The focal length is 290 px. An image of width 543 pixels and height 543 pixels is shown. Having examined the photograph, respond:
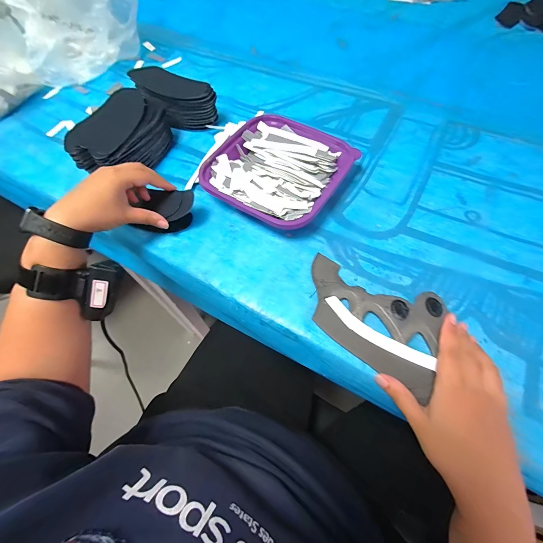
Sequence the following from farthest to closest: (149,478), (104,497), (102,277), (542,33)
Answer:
(542,33) > (102,277) > (149,478) > (104,497)

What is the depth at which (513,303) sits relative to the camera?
350 mm

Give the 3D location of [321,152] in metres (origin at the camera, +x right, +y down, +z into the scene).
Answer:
(0.076, -0.179, 0.441)

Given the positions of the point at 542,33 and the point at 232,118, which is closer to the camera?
the point at 232,118

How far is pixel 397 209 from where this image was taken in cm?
42.8

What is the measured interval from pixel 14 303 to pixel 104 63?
0.584 meters

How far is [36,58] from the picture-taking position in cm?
60.2

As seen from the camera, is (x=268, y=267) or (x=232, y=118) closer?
(x=268, y=267)

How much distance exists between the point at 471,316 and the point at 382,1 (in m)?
0.898

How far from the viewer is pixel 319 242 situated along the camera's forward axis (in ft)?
1.318

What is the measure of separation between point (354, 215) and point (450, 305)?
0.560ft

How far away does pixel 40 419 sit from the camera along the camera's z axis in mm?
261

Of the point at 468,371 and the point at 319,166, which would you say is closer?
the point at 468,371

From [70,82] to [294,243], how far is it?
0.633m

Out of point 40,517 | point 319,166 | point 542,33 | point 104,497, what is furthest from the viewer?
point 542,33

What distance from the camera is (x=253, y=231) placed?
41.7 cm

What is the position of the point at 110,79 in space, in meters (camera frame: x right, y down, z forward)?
(-0.353, -0.420, 0.641)

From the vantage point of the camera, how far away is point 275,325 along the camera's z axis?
0.351 m

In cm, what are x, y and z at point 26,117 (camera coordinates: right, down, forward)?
(-49.2, -31.0, 58.9)

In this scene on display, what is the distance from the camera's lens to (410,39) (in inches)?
27.31

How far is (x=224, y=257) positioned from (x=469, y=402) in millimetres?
306

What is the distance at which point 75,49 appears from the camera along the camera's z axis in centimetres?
62.5

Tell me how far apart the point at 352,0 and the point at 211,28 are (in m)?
0.391
